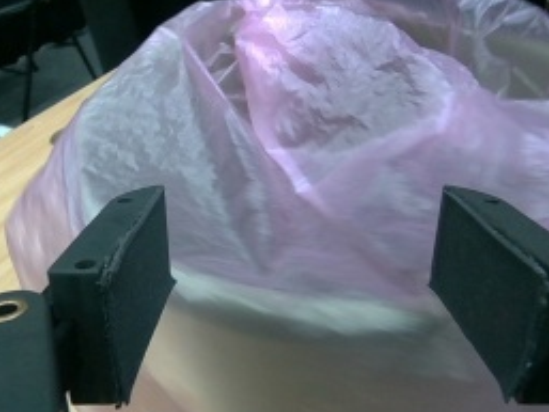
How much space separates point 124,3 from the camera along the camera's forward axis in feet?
4.84

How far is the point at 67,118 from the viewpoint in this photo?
0.60 m

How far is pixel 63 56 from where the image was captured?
92.36 inches

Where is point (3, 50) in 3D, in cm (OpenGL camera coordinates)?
(-126.9, 73.0, -214.6)

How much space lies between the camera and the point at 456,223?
0.300ft

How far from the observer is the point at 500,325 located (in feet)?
0.26

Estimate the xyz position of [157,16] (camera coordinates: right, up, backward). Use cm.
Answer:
(-37.6, 60.8, -148.2)

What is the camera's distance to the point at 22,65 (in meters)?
2.22

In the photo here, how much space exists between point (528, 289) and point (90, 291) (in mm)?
67

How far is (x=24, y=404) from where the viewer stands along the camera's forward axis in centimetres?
5.1

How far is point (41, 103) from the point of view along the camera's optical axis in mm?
1968

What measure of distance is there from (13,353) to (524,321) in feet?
0.25

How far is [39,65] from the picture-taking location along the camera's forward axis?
2.28 metres

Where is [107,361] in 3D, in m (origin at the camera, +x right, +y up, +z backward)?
(-0.026, -0.025, -0.072)
